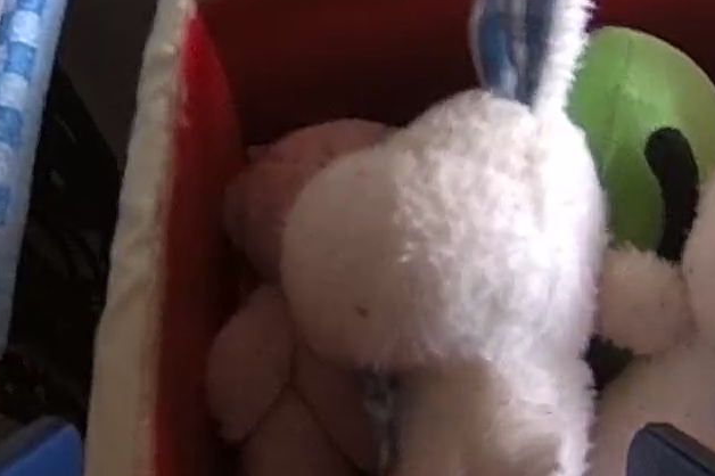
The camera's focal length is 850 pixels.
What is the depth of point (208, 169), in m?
0.252
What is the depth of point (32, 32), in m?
0.441
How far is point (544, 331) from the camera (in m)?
0.167
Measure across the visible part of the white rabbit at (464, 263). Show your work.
Physical size ~ 6.9 cm
Opposite edges: (279, 263), (600, 263)
Apparent size = 600 - 279 = 321 px
